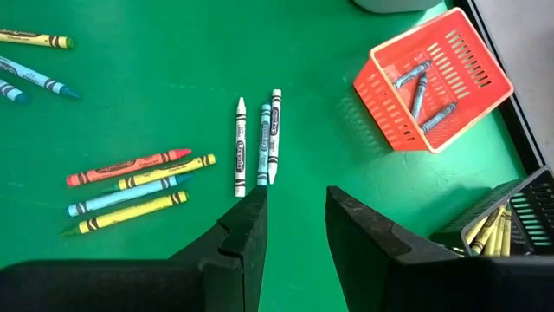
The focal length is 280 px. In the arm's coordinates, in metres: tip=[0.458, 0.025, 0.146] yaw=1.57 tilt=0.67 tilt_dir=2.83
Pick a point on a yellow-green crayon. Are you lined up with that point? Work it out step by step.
Yellow-green crayon: pixel (106, 220)
Spot straight below the gripper: (249, 219)
Offset right in the image ≈ -0.109 m
Offset up in the image ≈ -0.002 m
Image right, in the arm's axes = (cos(yaw), sin(yaw)) = (cos(1.57), sin(1.57)) = (0.001, 1.000)
Image up, in the arm's axes = (-sin(yaw), cos(yaw)) = (-1.000, 0.001)
Move = offset right × image right + offset up × image up = -0.109 × (0.001, 1.000) + (-0.002) × (-1.000, 0.001) = (0.002, -0.109) m
Goal = tip + move = (0.458, 0.025) + (0.002, -0.109) = (0.460, -0.084) m
Length of the move = √(0.002² + (-0.109)²) = 0.109 m
Lined up (within 0.02 m)? 0.109 ≥ 0.02, so no
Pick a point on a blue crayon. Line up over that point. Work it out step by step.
Blue crayon: pixel (102, 202)
Spot straight below the gripper: (249, 219)
Offset right in the image ≈ -0.114 m
Offset up in the image ≈ 0.011 m
Image right, in the arm's axes = (cos(yaw), sin(yaw)) = (cos(1.57), sin(1.57)) = (0.001, 1.000)
Image up, in the arm's axes = (-sin(yaw), cos(yaw)) = (-1.000, 0.001)
Move = offset right × image right + offset up × image up = -0.114 × (0.001, 1.000) + 0.011 × (-1.000, 0.001) = (-0.011, -0.114) m
Goal = tip + move = (0.458, 0.025) + (-0.011, -0.114) = (0.447, -0.089) m
Length of the move = √((-0.011)² + (-0.114)²) = 0.115 m
Lined up to begin with (within 0.02 m)? 0.115 ≥ 0.02, so no
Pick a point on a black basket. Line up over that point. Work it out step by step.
Black basket: pixel (531, 245)
Spot straight below the gripper: (249, 219)
Offset right in the image ≈ 0.338 m
Offset up in the image ≈ -0.026 m
Image right, in the arm's axes = (cos(yaw), sin(yaw)) = (cos(1.57), sin(1.57)) = (0.001, 1.000)
Image up, in the arm's axes = (-sin(yaw), cos(yaw)) = (-1.000, 0.001)
Move = offset right × image right + offset up × image up = 0.338 × (0.001, 1.000) + (-0.026) × (-1.000, 0.001) = (0.026, 0.338) m
Goal = tip + move = (0.458, 0.025) + (0.026, 0.338) = (0.484, 0.363) m
Length of the move = √(0.026² + 0.338²) = 0.339 m
Lined up to begin with (within 0.02 m)? 0.339 ≥ 0.02, so no
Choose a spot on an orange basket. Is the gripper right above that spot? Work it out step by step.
Orange basket: pixel (470, 82)
Spot straight below the gripper: (249, 219)
Offset right in the image ≈ 0.257 m
Offset up in the image ≈ 0.160 m
Image right, in the arm's axes = (cos(yaw), sin(yaw)) = (cos(1.57), sin(1.57)) = (0.001, 1.000)
Image up, in the arm's axes = (-sin(yaw), cos(yaw)) = (-1.000, 0.001)
Move = offset right × image right + offset up × image up = 0.257 × (0.001, 1.000) + 0.160 × (-1.000, 0.001) = (-0.160, 0.257) m
Goal = tip + move = (0.458, 0.025) + (-0.160, 0.257) = (0.298, 0.282) m
Length of the move = √((-0.160)² + 0.257²) = 0.303 m
Lined up (within 0.02 m)? 0.303 ≥ 0.02, so no
